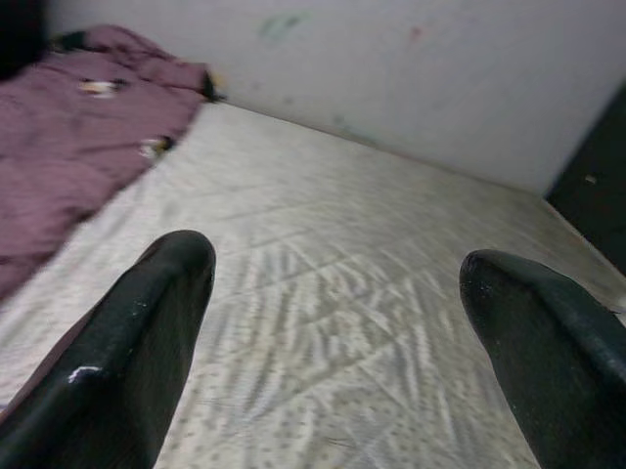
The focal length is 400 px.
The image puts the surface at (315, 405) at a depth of 49.6 cm.
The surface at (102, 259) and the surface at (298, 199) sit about 45.1 cm from each other.
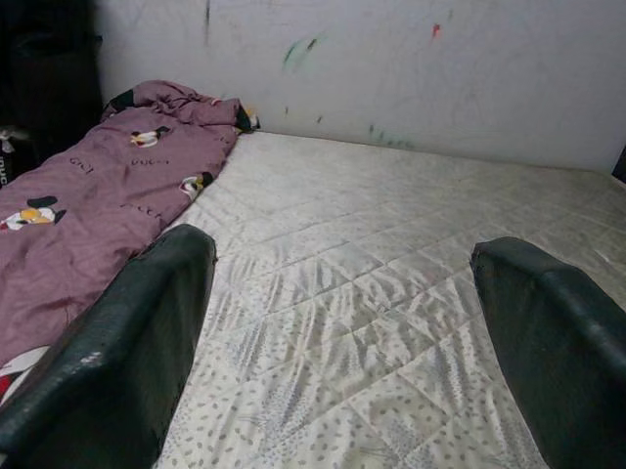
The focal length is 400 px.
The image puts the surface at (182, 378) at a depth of 8.2 cm.
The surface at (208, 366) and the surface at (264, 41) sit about 109.3 cm from each other.
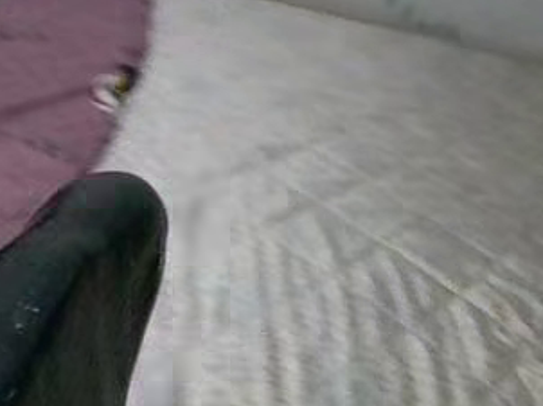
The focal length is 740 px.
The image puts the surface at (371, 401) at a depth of 59.5 cm.
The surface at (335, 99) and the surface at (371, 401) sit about 55.8 cm from each other.
